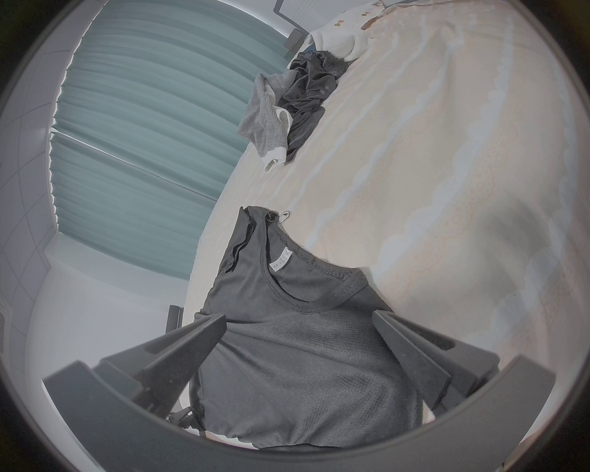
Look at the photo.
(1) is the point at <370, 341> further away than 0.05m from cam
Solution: yes
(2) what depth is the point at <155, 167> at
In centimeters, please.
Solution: Approximately 117.3cm.
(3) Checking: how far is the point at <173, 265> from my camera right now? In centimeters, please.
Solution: Somewhere near 205.2cm.
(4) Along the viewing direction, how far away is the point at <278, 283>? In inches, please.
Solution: It's about 7.5in away.
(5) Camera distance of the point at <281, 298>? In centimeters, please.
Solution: Depth: 17.4cm.
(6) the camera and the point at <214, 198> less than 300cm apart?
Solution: yes
